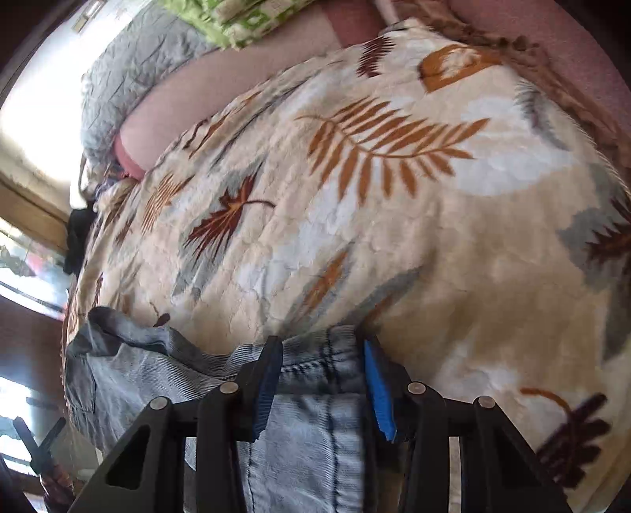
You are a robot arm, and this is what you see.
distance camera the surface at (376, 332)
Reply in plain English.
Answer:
It's roughly 12.6 cm from the lens.
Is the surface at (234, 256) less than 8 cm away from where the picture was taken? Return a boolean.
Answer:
False
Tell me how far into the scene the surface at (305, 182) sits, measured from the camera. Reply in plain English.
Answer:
It's 19.1 cm away.
